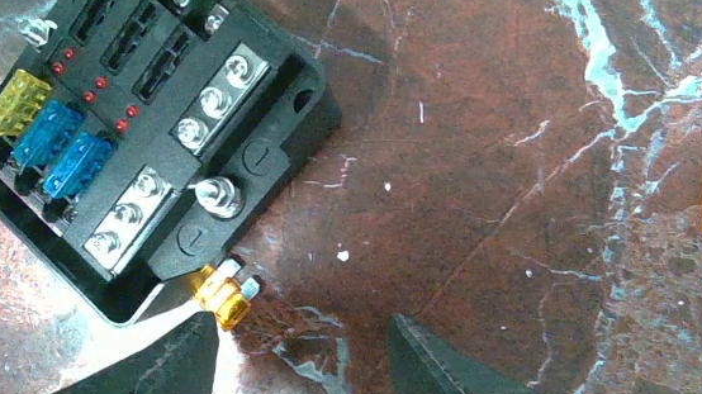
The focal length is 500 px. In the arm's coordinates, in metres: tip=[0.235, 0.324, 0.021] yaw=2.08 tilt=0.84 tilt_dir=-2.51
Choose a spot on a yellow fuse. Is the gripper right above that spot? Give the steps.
Yellow fuse: at (24, 94)
Going straight down, the gripper lands at: (291, 318)
Gap right in the image ~ -0.065 m
Gap up in the image ~ 0.065 m
Image right, in the arm's axes = (cos(yaw), sin(yaw)) = (cos(2.08), sin(2.08)) = (-0.487, 0.873)
Image up, in the arm's axes = (-sin(yaw), cos(yaw)) = (-0.873, -0.487)
Move = gap right * image right + gap up * image up = -0.065 * (-0.487, 0.873) + 0.065 * (-0.873, -0.487) = (-0.025, -0.088) m
Goal = tip + move = (0.235, 0.324) + (-0.025, -0.088) = (0.210, 0.236) m
Length of the move = sqrt((-0.025)**2 + (-0.088)**2) = 0.091 m
Lined up (within 0.02 m)? 0.091 >= 0.02, so no
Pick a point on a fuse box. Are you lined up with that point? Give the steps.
Fuse box: at (159, 109)
Going straight down, the gripper lands at: (291, 318)
Gap right in the image ~ -0.029 m
Gap up in the image ~ 0.060 m
Image right, in the arm's axes = (cos(yaw), sin(yaw)) = (cos(2.08), sin(2.08)) = (-0.487, 0.873)
Image up, in the arm's axes = (-sin(yaw), cos(yaw)) = (-0.873, -0.487)
Move = gap right * image right + gap up * image up = -0.029 * (-0.487, 0.873) + 0.060 * (-0.873, -0.487) = (-0.038, -0.055) m
Goal = tip + move = (0.235, 0.324) + (-0.038, -0.055) = (0.197, 0.269) m
Length of the move = sqrt((-0.038)**2 + (-0.055)**2) = 0.067 m
Lined up (within 0.02 m)? 0.067 >= 0.02, so no
